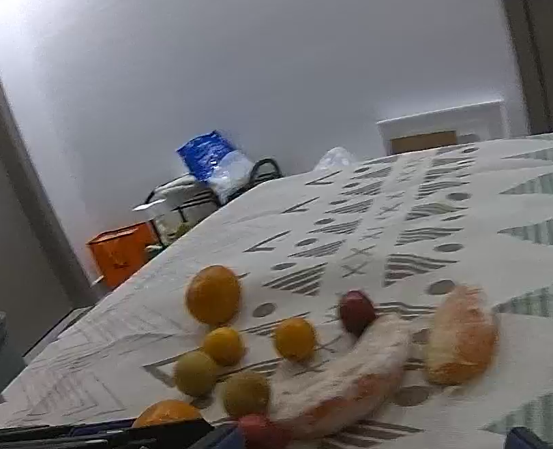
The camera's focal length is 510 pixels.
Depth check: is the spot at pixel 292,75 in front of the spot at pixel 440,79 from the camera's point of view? No
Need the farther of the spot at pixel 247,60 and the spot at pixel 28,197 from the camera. Of the spot at pixel 247,60 and the spot at pixel 28,197, the camera is farther from the spot at pixel 28,197.
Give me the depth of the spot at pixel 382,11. From the viewpoint of this photo, the spot at pixel 382,11 is 167 centimeters away.
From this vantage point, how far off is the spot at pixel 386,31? Looking through the camera, the spot at pixel 386,31 is about 169 centimeters away.
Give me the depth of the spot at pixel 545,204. In camera coordinates, the spot at pixel 545,204 has a depth of 34 centimeters.
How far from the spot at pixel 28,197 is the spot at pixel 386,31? Between the spot at pixel 386,31 and the spot at pixel 28,197, the distance is 202 centimeters.
